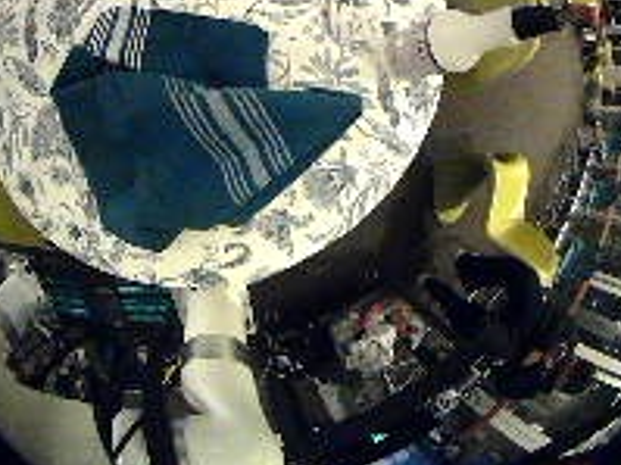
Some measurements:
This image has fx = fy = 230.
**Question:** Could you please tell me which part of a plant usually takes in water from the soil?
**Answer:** The roots.

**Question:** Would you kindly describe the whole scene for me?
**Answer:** A folded striped cloth lies on a round table with a patterned cover, seen from above. Pale robot arm parts reach in from the bottom and the upper right. Around the table, the floor and a cluttered area with dark equipment and assorted items can be seen.

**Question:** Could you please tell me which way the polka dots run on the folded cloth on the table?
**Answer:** It has stripes, not polka dots.

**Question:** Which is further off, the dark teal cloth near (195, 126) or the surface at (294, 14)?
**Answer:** The surface at (294, 14)

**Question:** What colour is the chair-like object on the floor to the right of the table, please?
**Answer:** Yellow.

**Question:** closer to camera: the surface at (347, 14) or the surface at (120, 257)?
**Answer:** The surface at (347, 14)

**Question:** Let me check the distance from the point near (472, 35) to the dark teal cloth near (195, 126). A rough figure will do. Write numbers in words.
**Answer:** Thirty centimetres

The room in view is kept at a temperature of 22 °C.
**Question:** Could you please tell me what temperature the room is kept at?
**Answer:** 22 °C.

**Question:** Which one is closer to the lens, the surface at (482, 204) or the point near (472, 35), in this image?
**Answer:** The point near (472, 35)

